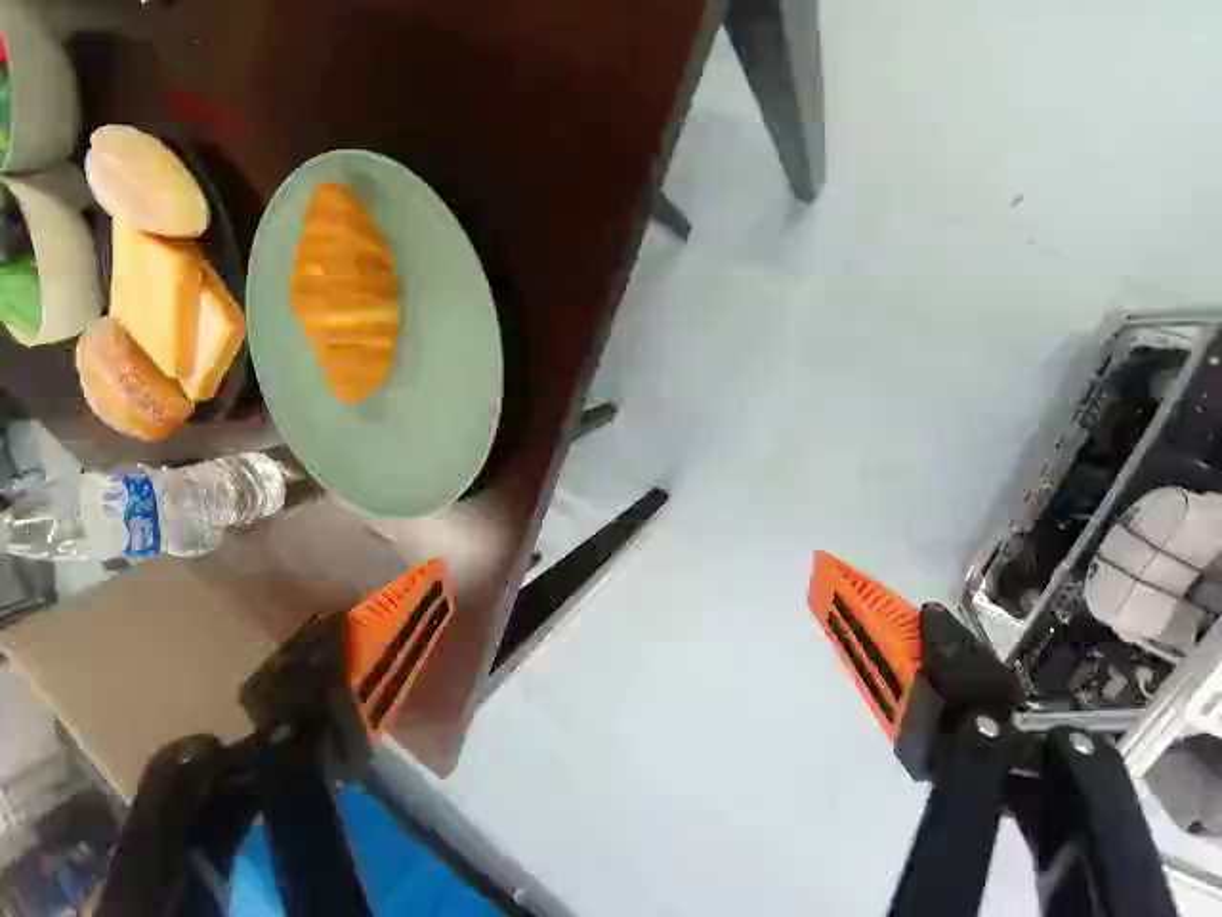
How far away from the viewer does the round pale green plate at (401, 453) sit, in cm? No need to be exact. 35 cm.
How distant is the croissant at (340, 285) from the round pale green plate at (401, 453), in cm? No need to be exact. 12 cm.
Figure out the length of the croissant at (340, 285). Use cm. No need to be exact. 14 cm.
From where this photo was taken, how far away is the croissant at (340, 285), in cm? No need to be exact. 29 cm.
